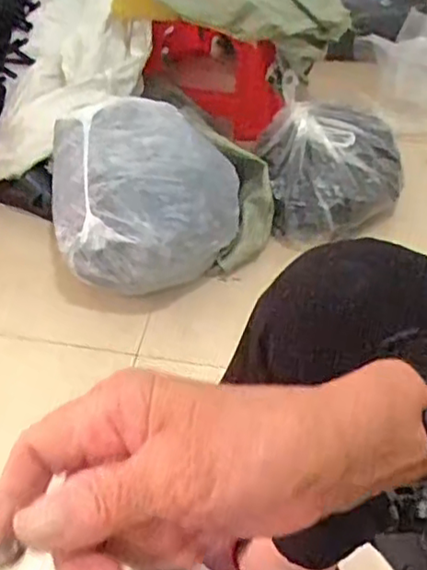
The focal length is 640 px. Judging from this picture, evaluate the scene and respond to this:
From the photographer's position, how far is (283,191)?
1.04m

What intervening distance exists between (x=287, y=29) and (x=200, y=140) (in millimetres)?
247

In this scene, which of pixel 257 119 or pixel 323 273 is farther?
pixel 257 119

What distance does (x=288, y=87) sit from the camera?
1.16 m

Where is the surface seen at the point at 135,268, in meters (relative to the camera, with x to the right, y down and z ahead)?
(-0.114, -0.024, 0.936)

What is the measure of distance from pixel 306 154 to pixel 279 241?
0.15 meters

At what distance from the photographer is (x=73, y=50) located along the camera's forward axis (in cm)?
125.5

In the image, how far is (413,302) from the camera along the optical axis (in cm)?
38.5

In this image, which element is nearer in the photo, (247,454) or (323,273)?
(247,454)

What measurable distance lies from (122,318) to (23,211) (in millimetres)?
313

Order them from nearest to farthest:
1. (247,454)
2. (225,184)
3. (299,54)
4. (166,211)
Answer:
1. (247,454)
2. (166,211)
3. (225,184)
4. (299,54)

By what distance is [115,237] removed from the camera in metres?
0.88

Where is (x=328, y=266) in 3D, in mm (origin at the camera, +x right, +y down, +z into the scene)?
(69, -11, 395)

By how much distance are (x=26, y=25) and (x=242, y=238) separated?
650mm

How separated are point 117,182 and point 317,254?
56.7 centimetres

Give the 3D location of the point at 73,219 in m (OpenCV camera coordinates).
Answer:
(-0.205, -0.095, 0.933)

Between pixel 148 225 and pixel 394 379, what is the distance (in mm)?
685

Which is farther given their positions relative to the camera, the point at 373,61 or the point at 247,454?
the point at 373,61

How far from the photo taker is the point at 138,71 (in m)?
1.21

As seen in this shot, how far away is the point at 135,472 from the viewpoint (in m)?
0.21

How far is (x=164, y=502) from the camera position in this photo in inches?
8.16

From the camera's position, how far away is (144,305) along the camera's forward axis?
97.6 centimetres

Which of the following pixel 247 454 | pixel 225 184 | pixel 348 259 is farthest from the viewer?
pixel 225 184
